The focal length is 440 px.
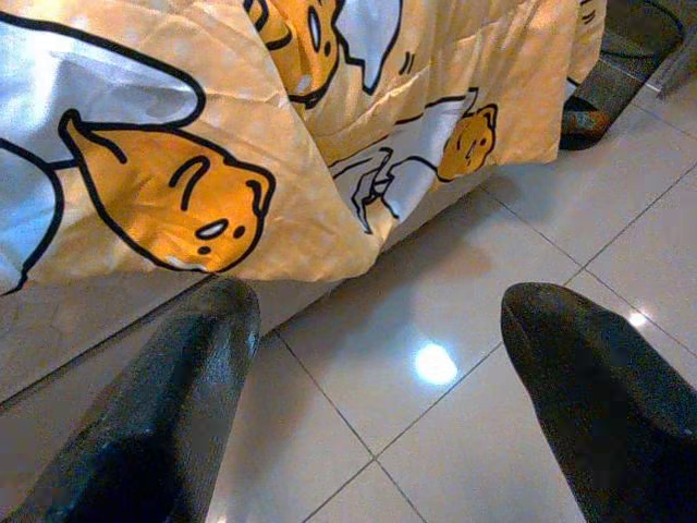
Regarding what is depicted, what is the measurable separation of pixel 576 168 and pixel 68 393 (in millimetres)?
995

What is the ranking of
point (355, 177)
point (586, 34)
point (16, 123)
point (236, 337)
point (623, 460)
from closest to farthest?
point (623, 460)
point (236, 337)
point (16, 123)
point (355, 177)
point (586, 34)

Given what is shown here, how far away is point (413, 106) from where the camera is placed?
477mm

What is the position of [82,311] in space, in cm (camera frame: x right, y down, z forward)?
(-25.0, 5.2, 41.7)

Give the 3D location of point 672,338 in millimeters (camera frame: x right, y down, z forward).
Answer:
(586, 147, 783)

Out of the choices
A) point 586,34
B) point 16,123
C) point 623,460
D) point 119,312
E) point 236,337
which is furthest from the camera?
point 586,34

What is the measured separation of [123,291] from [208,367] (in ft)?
1.351

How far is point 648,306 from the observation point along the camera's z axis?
2.658 ft

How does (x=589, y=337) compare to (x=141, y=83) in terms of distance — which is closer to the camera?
(x=589, y=337)

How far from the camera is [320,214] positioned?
14.96 inches

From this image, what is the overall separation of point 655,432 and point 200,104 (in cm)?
31.4

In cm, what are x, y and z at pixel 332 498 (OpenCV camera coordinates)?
(-1.9, 35.6, 64.4)

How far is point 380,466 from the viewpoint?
666 millimetres

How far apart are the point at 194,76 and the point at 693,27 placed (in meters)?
1.172

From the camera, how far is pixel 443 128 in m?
0.538

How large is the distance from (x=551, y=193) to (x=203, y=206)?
78.9 centimetres

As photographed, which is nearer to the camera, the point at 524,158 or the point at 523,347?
the point at 523,347

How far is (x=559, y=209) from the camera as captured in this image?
0.897 meters

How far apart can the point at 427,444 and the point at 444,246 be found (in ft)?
1.177

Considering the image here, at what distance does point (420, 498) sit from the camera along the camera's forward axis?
25.39 inches

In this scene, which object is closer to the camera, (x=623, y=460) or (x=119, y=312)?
(x=623, y=460)

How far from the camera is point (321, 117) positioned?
39.3 centimetres

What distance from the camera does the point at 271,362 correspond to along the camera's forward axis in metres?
0.726
